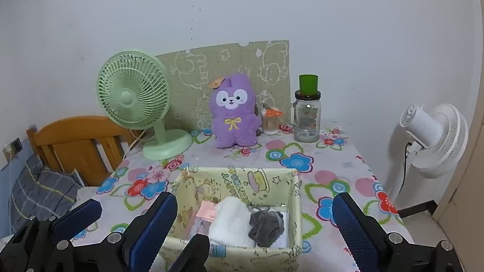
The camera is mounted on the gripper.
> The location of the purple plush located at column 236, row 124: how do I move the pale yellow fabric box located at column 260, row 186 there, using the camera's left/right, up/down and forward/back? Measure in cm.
6 cm left, 11 cm up, 23 cm forward
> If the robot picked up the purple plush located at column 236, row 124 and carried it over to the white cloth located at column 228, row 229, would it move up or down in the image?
down
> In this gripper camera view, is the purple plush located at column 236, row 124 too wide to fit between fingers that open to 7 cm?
yes
